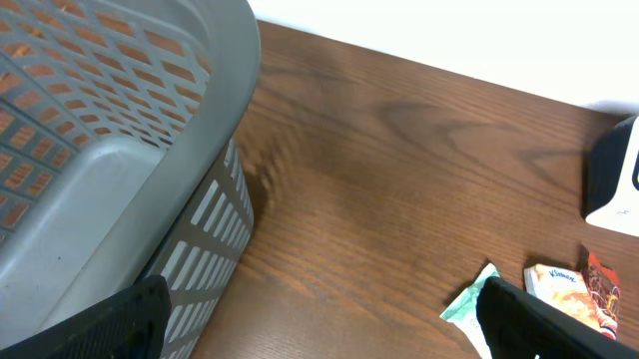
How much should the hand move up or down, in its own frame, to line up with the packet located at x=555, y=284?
16.9 centimetres down
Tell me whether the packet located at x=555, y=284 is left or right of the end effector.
right
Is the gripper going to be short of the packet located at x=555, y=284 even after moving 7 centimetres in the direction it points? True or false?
true
